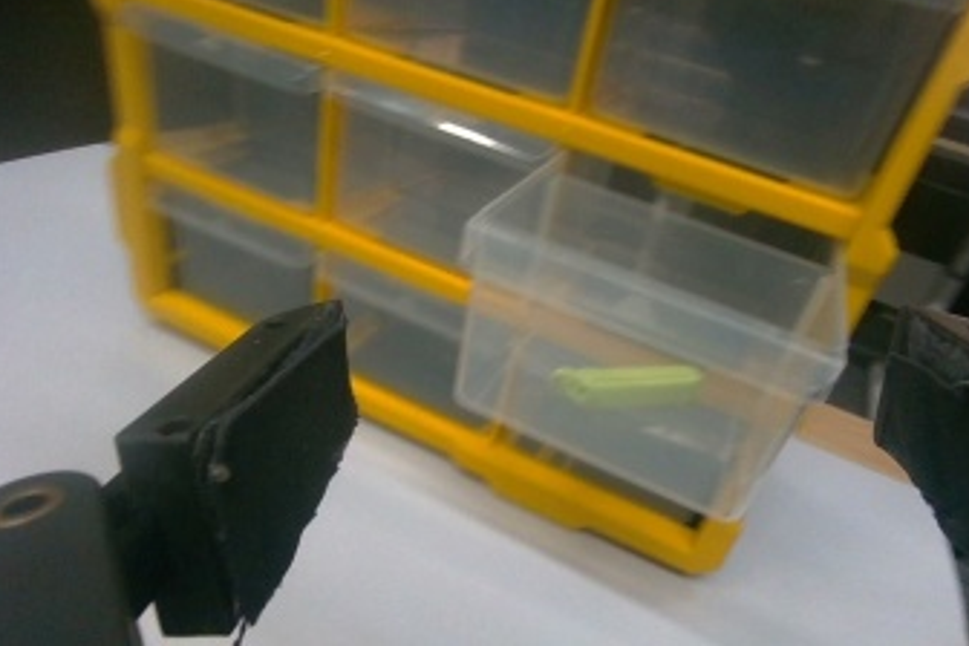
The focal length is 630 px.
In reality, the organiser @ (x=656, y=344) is 109mm wide.
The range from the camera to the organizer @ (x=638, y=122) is 257mm.
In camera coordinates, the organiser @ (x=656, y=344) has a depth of 194mm.
